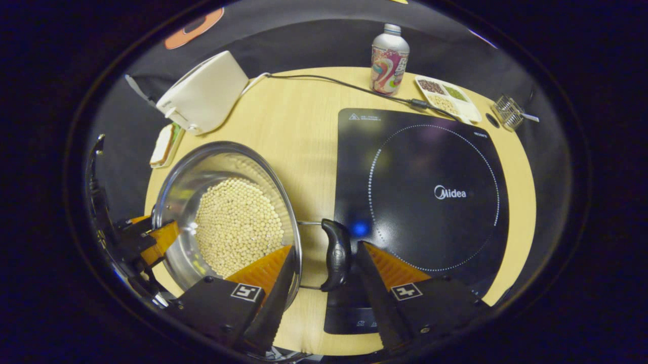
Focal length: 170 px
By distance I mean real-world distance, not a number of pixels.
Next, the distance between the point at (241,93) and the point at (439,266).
Approx. 55.7 centimeters.
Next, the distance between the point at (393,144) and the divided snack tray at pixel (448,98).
Approx. 27.3 centimeters.
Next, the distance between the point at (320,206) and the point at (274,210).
Approx. 6.2 centimeters.
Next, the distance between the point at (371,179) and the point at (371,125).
Approx. 8.8 centimeters.
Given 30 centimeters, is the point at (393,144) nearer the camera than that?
Yep.
